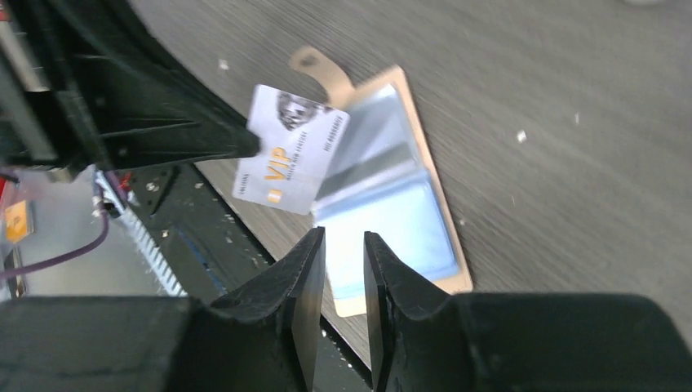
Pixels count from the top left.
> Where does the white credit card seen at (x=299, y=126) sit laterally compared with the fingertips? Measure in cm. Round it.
left 3 centimeters
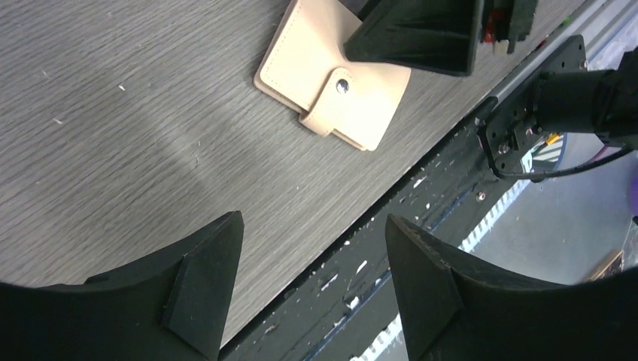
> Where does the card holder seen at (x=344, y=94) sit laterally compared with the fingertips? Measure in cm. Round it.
right 2 centimeters
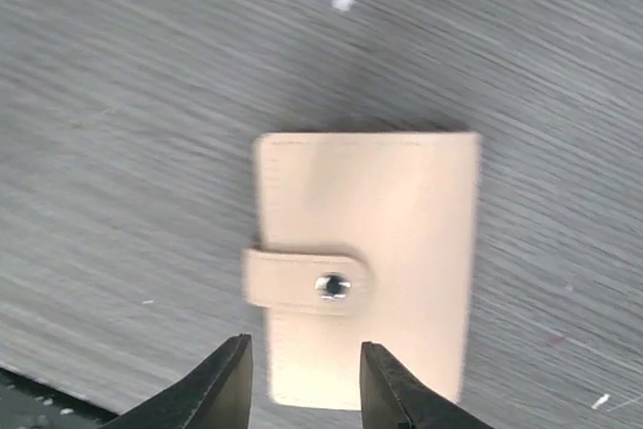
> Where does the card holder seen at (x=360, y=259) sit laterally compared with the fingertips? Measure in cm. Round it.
right 2 centimeters
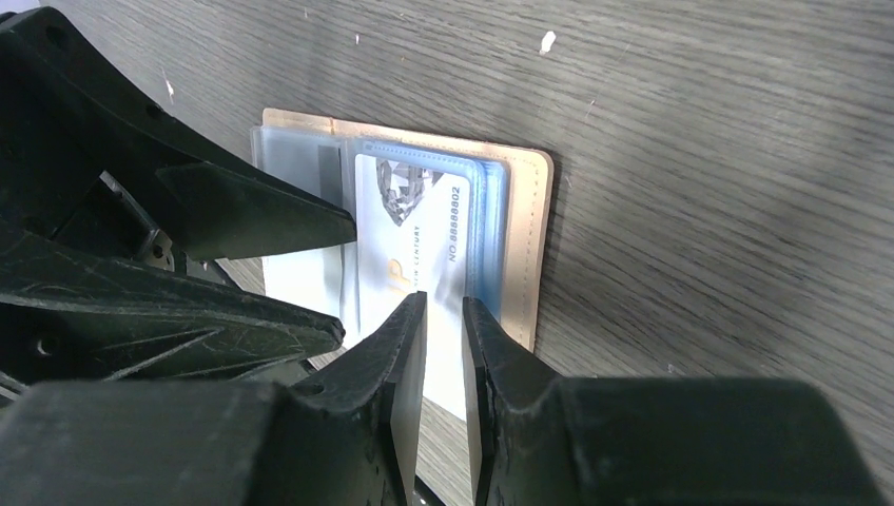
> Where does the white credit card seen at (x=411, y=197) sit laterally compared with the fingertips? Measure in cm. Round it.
left 1 centimeter
